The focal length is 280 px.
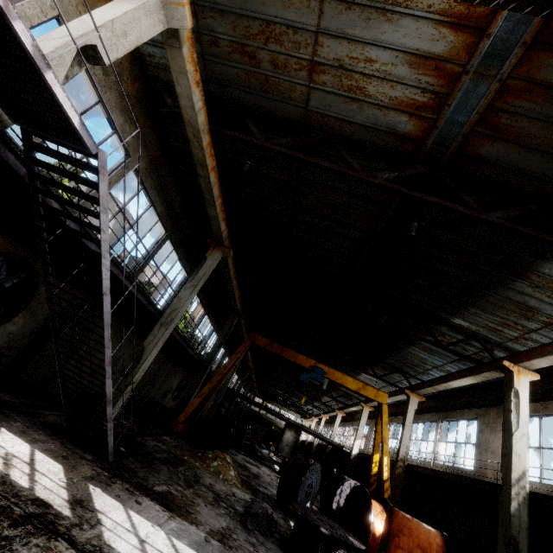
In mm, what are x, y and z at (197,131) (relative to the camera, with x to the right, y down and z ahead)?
(-2143, -3924, 7496)

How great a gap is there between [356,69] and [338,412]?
114 ft

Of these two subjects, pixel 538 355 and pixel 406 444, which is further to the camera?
pixel 406 444

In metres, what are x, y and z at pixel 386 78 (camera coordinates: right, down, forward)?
(2.52, -4.53, 6.32)

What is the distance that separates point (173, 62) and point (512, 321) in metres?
14.1

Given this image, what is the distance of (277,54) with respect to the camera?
268 inches

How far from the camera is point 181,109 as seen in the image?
7113 mm

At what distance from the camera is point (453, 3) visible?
197 inches

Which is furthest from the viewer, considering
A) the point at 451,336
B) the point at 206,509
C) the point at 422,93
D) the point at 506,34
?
the point at 451,336

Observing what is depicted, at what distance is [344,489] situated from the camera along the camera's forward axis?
12.5 meters

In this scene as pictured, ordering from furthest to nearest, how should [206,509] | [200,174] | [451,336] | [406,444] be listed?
[406,444] > [451,336] > [200,174] > [206,509]

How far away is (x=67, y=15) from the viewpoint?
248 inches

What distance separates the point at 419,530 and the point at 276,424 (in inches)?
2503

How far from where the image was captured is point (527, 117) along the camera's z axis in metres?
5.84

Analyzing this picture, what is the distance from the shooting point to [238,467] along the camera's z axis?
1512 centimetres

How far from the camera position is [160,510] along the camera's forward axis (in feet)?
18.7

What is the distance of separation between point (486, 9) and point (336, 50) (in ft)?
9.02

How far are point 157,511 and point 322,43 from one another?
10.6m

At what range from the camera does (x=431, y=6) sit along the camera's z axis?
5145 mm

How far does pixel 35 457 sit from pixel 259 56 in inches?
395

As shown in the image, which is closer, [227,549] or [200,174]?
[227,549]

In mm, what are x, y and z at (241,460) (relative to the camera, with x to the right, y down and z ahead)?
(-2288, 12061, 18078)

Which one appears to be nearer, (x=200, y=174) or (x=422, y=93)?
(x=422, y=93)
